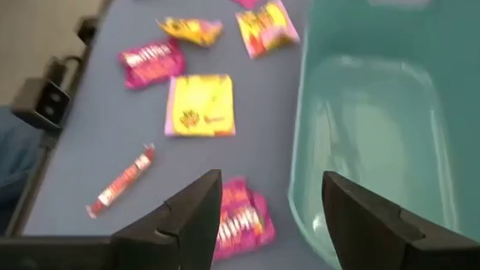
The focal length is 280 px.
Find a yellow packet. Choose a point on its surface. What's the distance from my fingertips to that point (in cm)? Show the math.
Where the fingertips would meet: at (275, 180), depth ≈ 10.9 cm
Yellow packet: at (200, 100), depth ≈ 33.2 cm
Ahead = object depth − fingertip depth = 33.2 − 10.9 = 22.3 cm
Right of the fingertips ≈ -6.8 cm
Down from the fingertips ≈ -5.7 cm
Distance = √(ahead² + right² + down²) = √(22.3² + (-6.8)² + (-5.7)²) = 24.0 cm
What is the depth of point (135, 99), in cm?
34.4
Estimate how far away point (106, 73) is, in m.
0.36
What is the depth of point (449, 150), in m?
0.29
